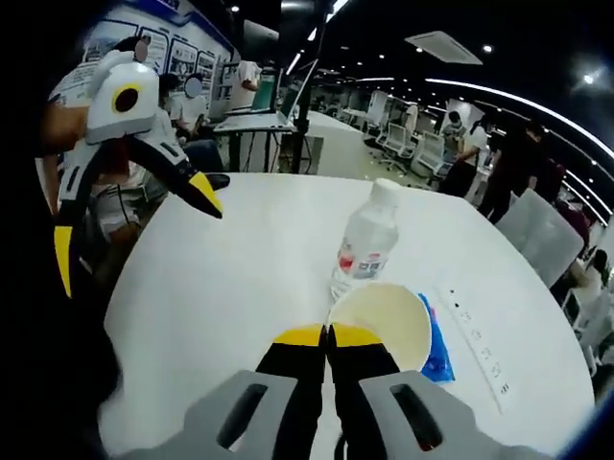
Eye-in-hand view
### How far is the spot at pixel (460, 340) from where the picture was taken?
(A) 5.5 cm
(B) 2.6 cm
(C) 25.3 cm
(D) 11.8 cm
C

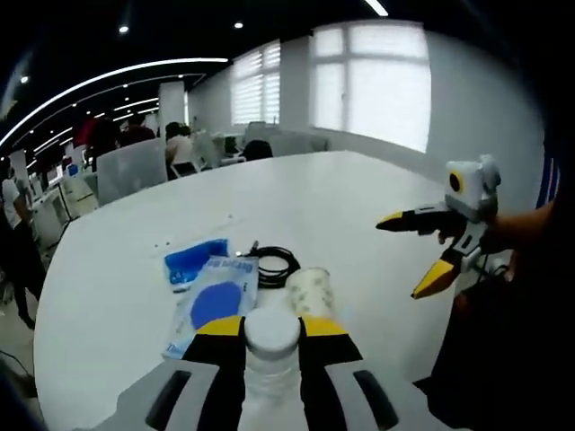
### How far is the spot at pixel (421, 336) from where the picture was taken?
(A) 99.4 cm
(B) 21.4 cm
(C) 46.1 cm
B

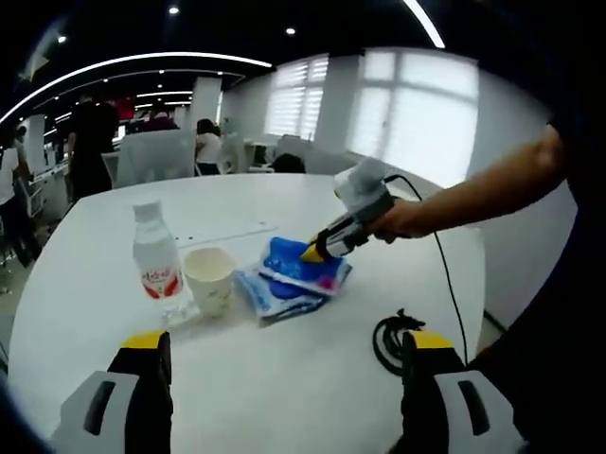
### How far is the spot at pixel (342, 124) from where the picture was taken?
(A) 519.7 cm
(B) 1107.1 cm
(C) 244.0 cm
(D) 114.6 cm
C

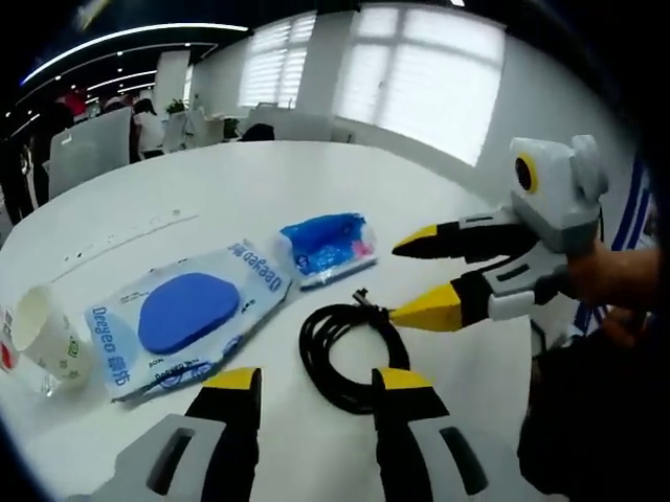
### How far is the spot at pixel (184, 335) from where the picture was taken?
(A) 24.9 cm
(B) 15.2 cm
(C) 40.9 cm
B

